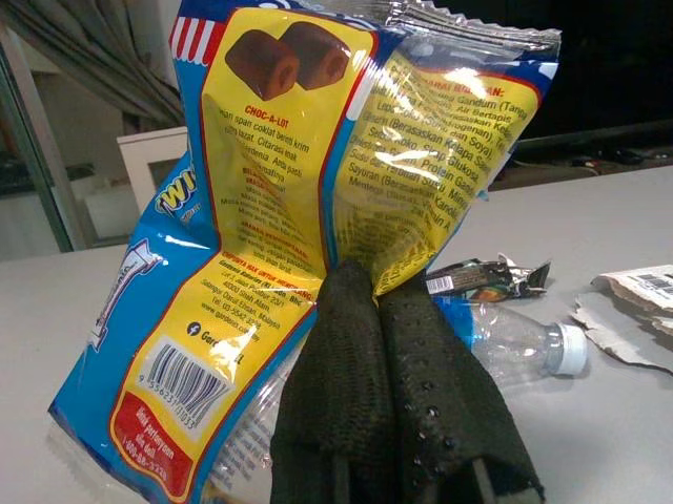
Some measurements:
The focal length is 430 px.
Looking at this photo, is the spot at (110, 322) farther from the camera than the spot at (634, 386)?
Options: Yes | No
No
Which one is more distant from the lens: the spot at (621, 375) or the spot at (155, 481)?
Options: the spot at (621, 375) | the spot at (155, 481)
the spot at (621, 375)
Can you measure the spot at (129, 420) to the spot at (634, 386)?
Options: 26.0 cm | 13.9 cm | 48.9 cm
26.0 cm
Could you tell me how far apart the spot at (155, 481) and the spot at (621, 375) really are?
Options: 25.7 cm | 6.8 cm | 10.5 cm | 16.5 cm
25.7 cm
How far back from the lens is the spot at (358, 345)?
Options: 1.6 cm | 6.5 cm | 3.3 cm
6.5 cm
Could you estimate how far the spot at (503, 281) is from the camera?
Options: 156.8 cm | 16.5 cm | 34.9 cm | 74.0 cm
34.9 cm
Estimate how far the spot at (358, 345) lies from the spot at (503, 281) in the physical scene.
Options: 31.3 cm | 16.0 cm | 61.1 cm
31.3 cm
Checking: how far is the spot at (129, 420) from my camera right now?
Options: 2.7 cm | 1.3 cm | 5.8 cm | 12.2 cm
12.2 cm
